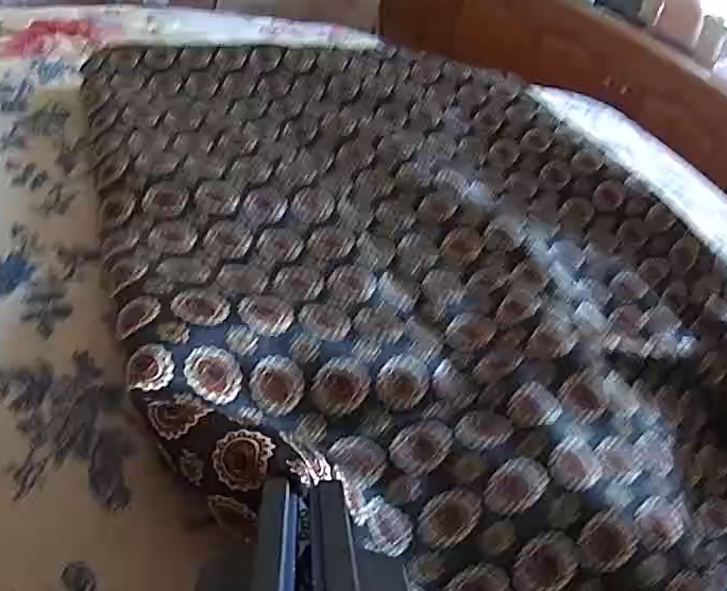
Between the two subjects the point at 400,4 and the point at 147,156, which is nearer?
the point at 147,156

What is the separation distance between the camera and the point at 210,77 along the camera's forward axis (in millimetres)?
320

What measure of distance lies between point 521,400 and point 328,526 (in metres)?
0.105

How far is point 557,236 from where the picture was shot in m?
0.281

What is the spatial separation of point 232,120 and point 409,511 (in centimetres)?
20.0

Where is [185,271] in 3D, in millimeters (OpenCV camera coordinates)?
(-55, -8, 196)

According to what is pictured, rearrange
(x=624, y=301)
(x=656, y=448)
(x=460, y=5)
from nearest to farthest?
(x=656, y=448), (x=624, y=301), (x=460, y=5)

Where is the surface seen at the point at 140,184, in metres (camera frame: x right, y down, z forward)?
(-0.085, -0.044, 0.239)

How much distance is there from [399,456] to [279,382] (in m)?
0.037

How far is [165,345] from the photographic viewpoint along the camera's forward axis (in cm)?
16.5

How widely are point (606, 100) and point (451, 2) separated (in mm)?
714

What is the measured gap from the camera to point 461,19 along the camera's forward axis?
1968 mm

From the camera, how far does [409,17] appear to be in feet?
7.183

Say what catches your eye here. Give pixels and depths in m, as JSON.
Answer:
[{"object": "navy patterned cloth", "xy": [418, 286], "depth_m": 0.223}]

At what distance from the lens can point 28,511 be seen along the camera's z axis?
141 millimetres

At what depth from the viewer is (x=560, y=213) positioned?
0.295 metres

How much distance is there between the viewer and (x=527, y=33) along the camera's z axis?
1.744 m

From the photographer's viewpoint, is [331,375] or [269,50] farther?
[269,50]
